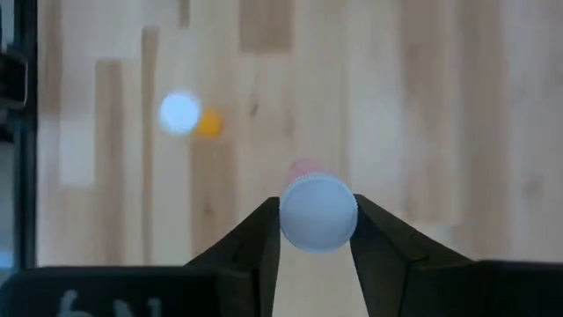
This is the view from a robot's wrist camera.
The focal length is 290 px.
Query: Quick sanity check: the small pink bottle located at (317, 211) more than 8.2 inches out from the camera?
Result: Nope
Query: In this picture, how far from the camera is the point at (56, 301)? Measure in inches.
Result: The point at (56, 301) is at a depth of 1.4 inches.
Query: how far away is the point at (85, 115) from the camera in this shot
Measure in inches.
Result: The point at (85, 115) has a depth from the camera of 9.8 inches.
